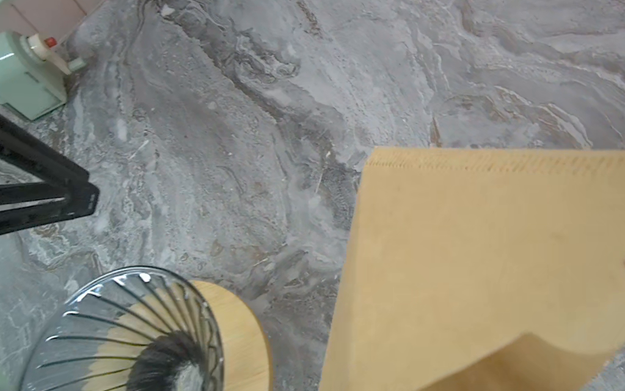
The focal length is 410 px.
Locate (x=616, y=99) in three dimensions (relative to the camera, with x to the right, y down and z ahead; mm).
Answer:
(311, -92, 393)

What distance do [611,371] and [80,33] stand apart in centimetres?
71.7

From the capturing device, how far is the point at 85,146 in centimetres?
51.4

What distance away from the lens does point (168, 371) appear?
10.53 inches

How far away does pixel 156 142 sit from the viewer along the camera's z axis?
49.4 centimetres

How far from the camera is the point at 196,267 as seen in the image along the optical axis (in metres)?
0.421

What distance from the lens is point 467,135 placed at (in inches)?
16.25

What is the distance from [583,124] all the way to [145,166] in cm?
47.2

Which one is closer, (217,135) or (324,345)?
(324,345)

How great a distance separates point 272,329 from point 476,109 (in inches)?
11.61

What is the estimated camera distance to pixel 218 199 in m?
0.446

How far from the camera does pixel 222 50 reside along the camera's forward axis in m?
0.531

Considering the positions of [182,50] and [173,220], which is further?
[182,50]

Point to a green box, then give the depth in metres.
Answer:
(13, 74), 0.488 metres

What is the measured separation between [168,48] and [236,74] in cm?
11.1

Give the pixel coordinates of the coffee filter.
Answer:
[482,278]

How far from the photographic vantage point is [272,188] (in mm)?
437

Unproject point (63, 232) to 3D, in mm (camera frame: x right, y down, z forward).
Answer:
(-270, 37, 471)

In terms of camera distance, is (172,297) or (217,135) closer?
(172,297)
